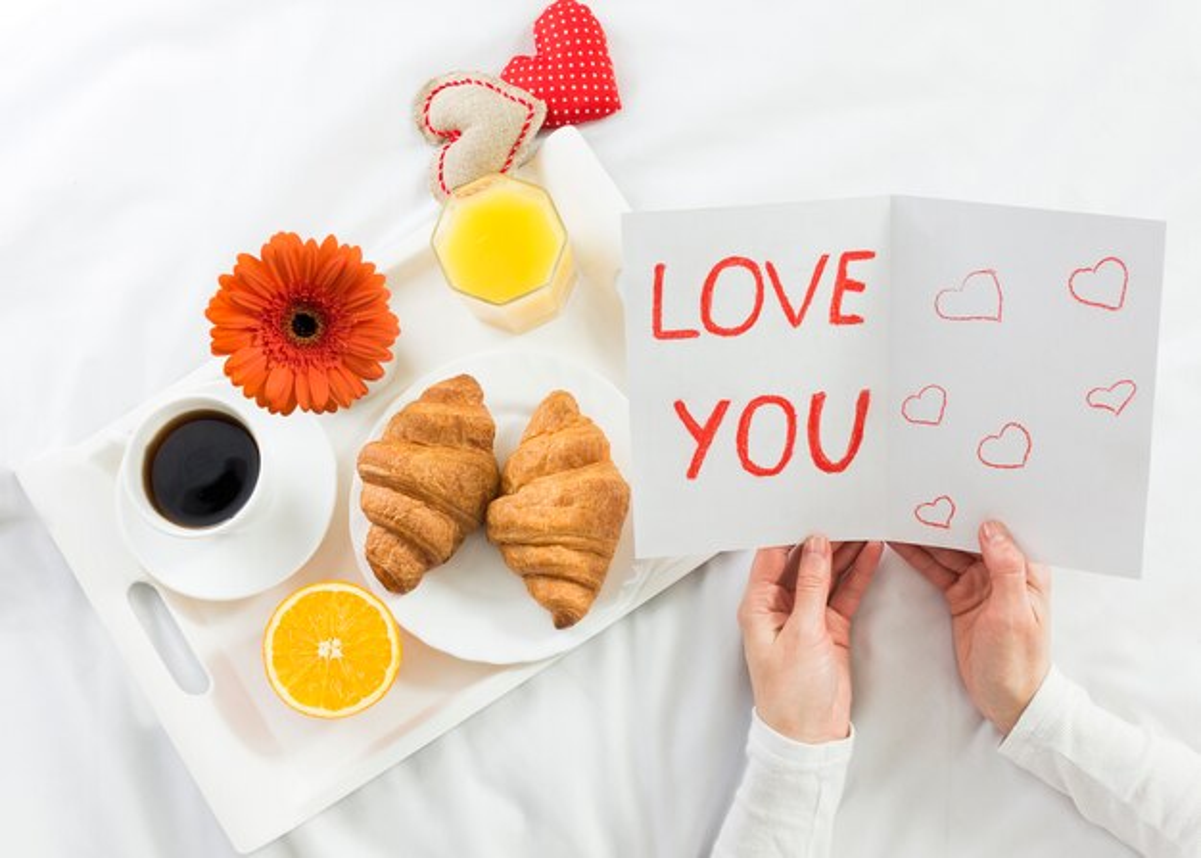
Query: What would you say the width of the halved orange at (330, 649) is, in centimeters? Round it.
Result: 7 cm
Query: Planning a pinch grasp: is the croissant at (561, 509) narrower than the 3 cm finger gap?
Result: no
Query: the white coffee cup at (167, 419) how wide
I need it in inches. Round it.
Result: Approximately 3 in.
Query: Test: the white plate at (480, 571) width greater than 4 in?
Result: yes
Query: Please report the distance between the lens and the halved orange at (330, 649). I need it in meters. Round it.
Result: Its depth is about 0.83 m.
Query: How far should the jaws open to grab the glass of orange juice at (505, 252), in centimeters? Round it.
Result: I'd estimate 7 cm.
